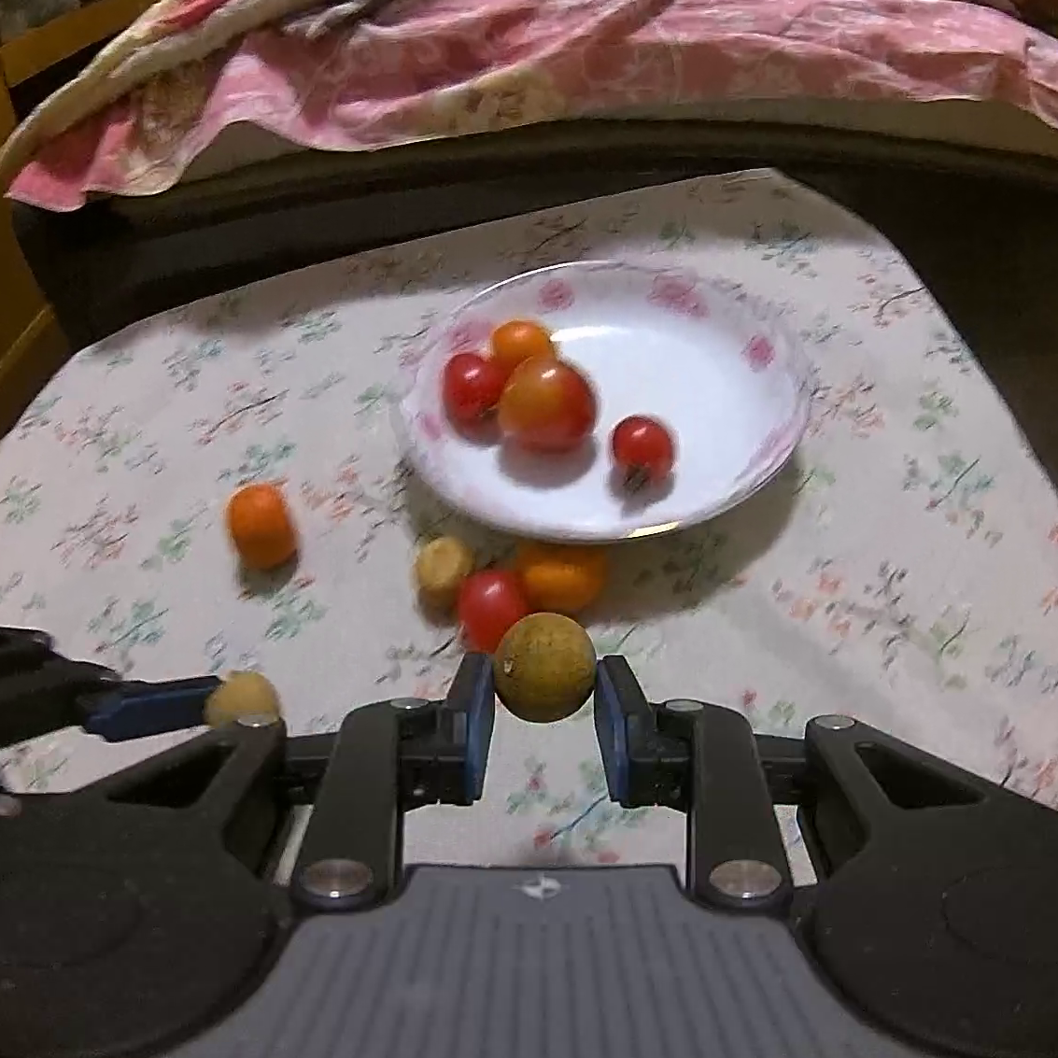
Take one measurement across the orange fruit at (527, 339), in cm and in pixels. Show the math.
True span ≈ 2.9 cm
Edge pixels: (491, 352), (548, 332)
Span in pixels = √((548 − 491)² + (352 − 332)²) = 60 px
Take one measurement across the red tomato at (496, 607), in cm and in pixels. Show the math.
True span ≈ 2.6 cm
Edge pixels: (459, 621), (524, 597)
Span in pixels = √((524 − 459)² + (621 − 597)²) = 69 px
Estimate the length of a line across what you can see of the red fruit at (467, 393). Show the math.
True span ≈ 3.3 cm
Edge pixels: (457, 423), (481, 356)
Span in pixels = √((481 − 457)² + (423 − 356)²) = 71 px
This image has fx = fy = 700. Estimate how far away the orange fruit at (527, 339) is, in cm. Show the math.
Depth = focal length × true span ÷ span in pixels = 700 × 2.9 ÷ 60 = 33.8 cm
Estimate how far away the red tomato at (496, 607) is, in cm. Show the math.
Depth = focal length × true span ÷ span in pixels = 700 × 2.6 ÷ 69 = 26.4 cm
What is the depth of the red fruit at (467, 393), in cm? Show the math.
Depth = focal length × true span ÷ span in pixels = 700 × 3.3 ÷ 71 = 32.5 cm
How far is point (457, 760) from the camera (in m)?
0.095
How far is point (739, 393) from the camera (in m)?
0.319
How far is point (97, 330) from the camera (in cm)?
46.7
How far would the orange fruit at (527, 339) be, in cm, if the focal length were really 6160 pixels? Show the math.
Depth = focal length × true span ÷ span in pixels = 6160 × 2.9 ÷ 60 = 297.7 cm
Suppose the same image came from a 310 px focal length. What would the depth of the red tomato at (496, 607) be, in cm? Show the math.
Depth = focal length × true span ÷ span in pixels = 310 × 2.6 ÷ 69 = 11.7 cm
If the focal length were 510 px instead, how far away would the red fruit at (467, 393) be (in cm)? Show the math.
Depth = focal length × true span ÷ span in pixels = 510 × 3.3 ÷ 71 = 23.7 cm
